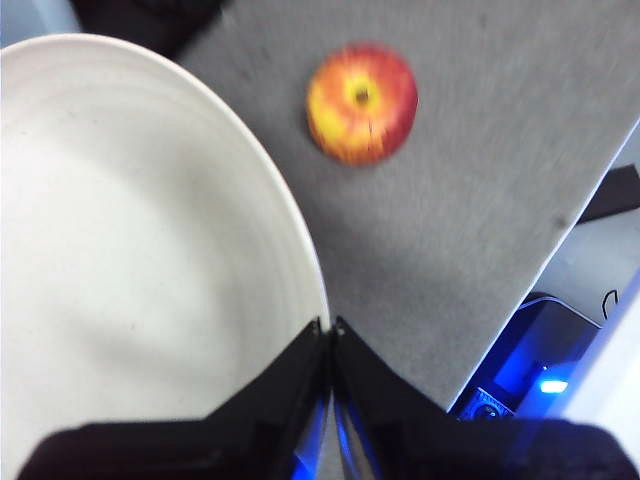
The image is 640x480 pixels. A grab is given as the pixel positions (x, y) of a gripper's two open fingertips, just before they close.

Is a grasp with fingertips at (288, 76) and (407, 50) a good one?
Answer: No

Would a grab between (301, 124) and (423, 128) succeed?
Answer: Yes

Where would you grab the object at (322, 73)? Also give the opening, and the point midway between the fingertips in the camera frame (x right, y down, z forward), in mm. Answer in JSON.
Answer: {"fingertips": [[298, 123], [428, 107]], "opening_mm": 90, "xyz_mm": [24, -87, 315]}

